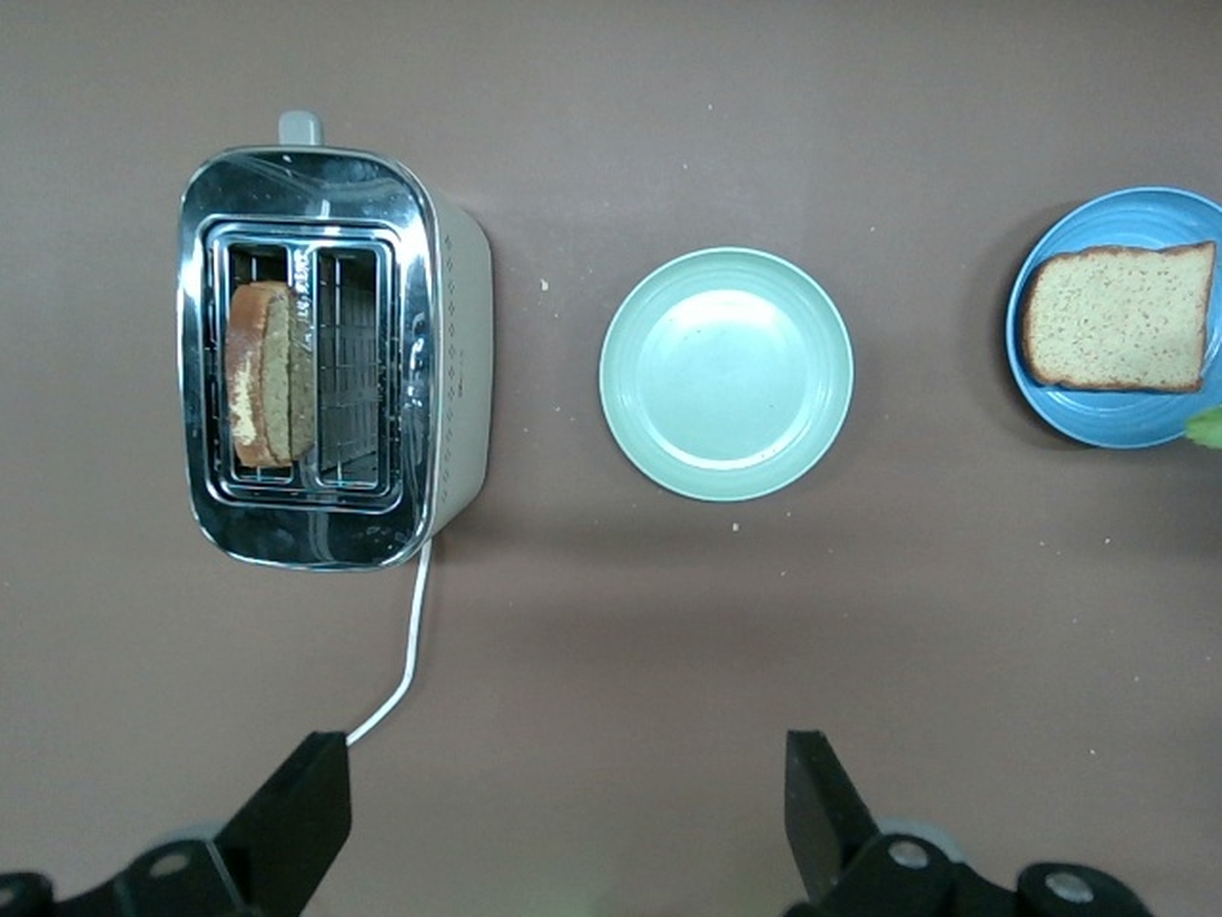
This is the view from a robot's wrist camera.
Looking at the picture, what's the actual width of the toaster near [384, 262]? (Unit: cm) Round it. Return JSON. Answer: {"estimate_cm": 21}
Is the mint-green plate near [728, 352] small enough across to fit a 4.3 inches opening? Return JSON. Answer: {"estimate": false}
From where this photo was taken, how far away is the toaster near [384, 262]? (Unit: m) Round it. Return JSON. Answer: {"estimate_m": 0.42}
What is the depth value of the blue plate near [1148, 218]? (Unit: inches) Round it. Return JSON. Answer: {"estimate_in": 22}
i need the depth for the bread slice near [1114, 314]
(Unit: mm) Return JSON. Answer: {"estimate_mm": 565}
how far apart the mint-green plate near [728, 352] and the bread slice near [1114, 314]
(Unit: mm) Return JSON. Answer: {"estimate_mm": 296}
